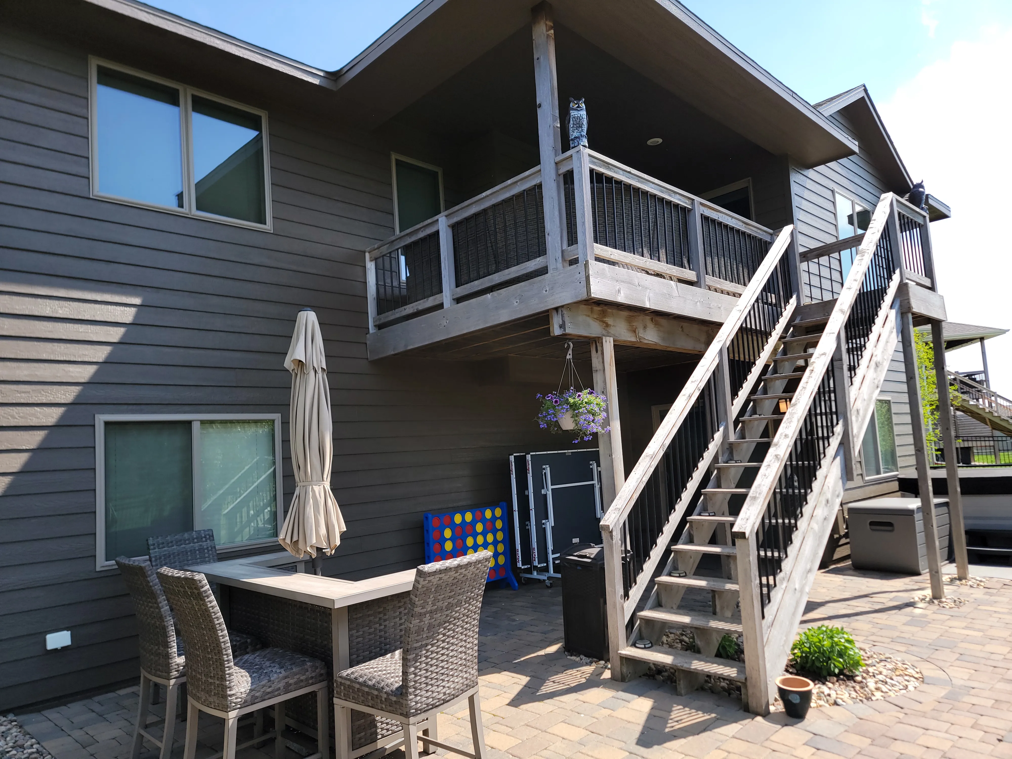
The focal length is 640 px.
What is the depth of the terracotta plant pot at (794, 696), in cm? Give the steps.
Opposite edges: (794, 675), (794, 718)
Physical size ≈ 22.6 cm
Apparent size = 718 − 675 = 43 px
Distance from the camera = focal length × physical size / apparent size = 640 × 22.6 / 43 = 336.4 cm
